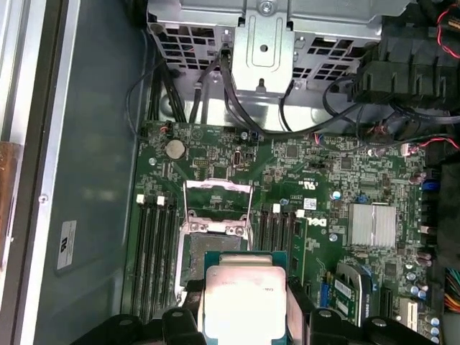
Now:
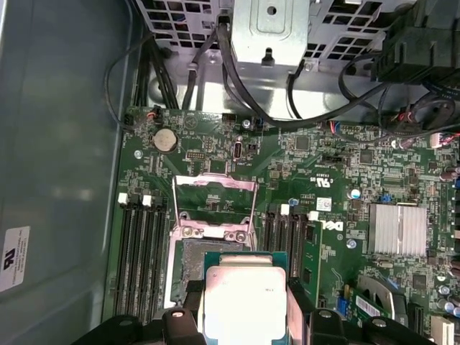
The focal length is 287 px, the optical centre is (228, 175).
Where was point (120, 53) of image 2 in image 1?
[137, 77]
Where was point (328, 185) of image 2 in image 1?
[313, 188]
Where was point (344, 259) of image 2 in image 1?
[327, 250]
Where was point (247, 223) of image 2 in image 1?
[245, 219]
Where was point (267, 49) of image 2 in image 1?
[260, 79]
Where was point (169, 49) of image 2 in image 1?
[178, 70]
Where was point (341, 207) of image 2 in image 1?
[324, 206]
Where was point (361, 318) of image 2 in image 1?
[338, 297]
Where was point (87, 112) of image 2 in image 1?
[113, 128]
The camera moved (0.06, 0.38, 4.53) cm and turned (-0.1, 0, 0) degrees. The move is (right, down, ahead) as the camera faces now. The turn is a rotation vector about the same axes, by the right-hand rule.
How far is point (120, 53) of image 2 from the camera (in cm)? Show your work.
Same point in image 1: (137, 77)
Lens distortion: small
With the camera's turn undone = (137, 77) rotated by (0.1, 0, 0) degrees = (137, 76)
Parallax in y = 76 - 53 = 23 px
Pixels from centre = 76 - 175 = -99 px
Depth = (focal length · move down - pixels from centre · move ahead) / parallax = (287 · 0.38 - (-99) · 4.53) / 23 = (109.06 - (-448.47)) / 23 = 557.53 / 23 = 24.2 cm
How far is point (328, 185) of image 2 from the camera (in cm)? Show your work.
Same point in image 1: (313, 188)
Lens distortion: small
With the camera's turn undone = (313, 188) rotated by (0.1, 0, 0) degrees = (313, 187)
Parallax in x = 313 - 328 = -15 px
Pixels from centre = 313 - 228 = 85 px
Depth = (focal length · move right - pixels from centre · move ahead) / parallax = (287 · 0.06 - 85 · 4.53) / (-15) = (17.22 - 385.05) / (-15) = -367.83 / (-15) = 24.5 cm
